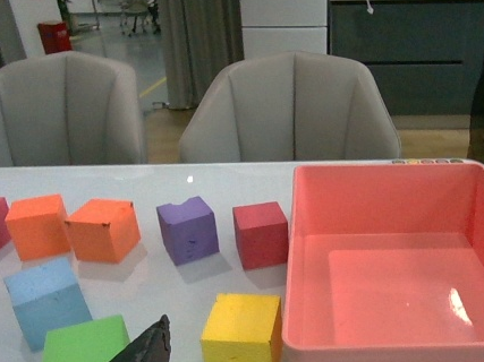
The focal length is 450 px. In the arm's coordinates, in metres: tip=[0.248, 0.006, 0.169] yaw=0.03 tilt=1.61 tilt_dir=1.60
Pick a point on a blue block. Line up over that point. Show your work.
Blue block: at (47, 300)
Spot straight below the gripper: below the image
Error right in the image ≈ -0.263 m
Error up in the image ≈ 0.271 m
Image right, in the arm's axes = (cos(yaw), sin(yaw)) = (cos(0.03), sin(0.03)) = (1.000, 0.030)
Image up, in the arm's axes = (-sin(yaw), cos(yaw)) = (-0.030, 1.000)
Move = error right × image right + error up × image up = -0.263 × (1.000, 0.030) + 0.271 × (-0.030, 1.000) = (-0.271, 0.263) m
New position = tip + move = (0.248, 0.006) + (-0.271, 0.263) = (-0.023, 0.269) m
Length of the move = √((-0.271)² + 0.263²) = 0.378 m
Lined up to begin with (within 0.02 m)? 0.378 ≥ 0.02, so no
